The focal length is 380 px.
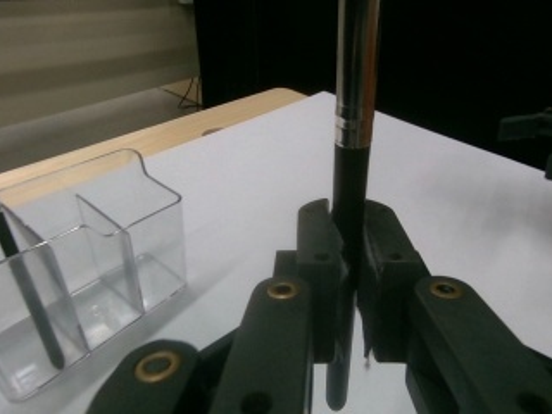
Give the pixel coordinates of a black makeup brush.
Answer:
[354,111]

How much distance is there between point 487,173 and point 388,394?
380 mm

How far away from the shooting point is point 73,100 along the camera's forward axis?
4.903 feet

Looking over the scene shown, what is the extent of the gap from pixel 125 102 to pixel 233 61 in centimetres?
79.2

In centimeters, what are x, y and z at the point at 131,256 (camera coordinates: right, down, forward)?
(-9.0, 3.1, 24.4)

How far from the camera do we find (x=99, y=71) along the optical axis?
59.90 inches

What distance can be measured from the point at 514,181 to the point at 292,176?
312mm

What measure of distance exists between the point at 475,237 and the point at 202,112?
45.1 cm

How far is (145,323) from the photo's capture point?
0.28m

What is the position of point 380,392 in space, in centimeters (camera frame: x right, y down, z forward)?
(7.0, 12.5, 24.6)

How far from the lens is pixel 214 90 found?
149.4 centimetres

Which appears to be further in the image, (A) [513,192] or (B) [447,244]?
(A) [513,192]

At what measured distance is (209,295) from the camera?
30.3 cm

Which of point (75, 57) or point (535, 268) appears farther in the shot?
point (75, 57)

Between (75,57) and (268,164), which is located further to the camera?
(75,57)

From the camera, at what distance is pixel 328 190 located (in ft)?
1.44

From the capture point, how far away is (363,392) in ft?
0.80

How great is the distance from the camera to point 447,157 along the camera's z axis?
529mm
